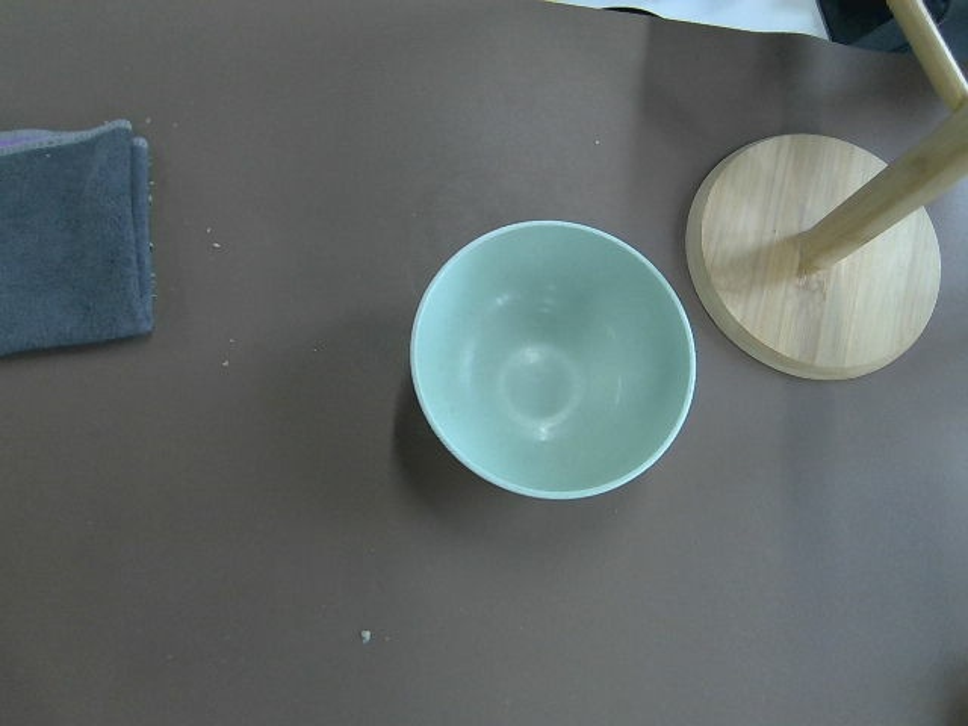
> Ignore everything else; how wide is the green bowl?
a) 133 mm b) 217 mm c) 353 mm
a) 133 mm
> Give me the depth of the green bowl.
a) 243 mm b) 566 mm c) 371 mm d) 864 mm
c) 371 mm
